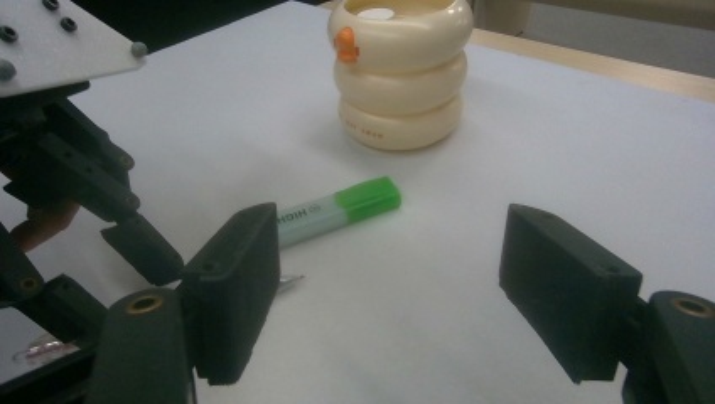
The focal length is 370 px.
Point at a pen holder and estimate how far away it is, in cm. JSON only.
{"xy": [398, 37], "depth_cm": 22.7}
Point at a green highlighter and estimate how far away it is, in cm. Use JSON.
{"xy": [371, 197], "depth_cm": 24.0}
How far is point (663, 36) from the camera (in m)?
1.738
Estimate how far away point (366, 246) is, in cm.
22.9
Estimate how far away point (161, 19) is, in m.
0.533
